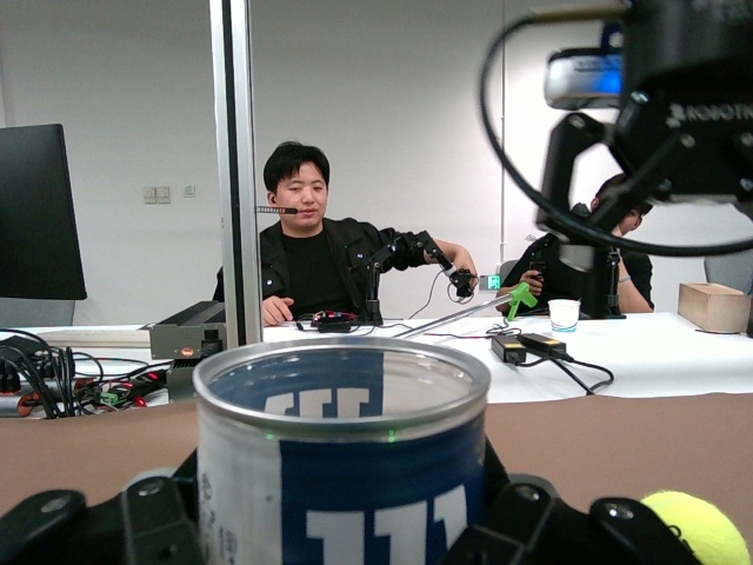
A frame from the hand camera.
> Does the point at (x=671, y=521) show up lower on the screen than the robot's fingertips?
Yep.
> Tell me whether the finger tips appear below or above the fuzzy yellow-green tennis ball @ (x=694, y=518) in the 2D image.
The finger tips appear above the fuzzy yellow-green tennis ball @ (x=694, y=518) in the 2D image.
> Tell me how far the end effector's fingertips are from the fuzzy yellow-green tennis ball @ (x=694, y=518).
The gap from the gripper tips to the fuzzy yellow-green tennis ball @ (x=694, y=518) is around 264 millimetres.
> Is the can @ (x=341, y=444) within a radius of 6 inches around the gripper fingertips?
yep
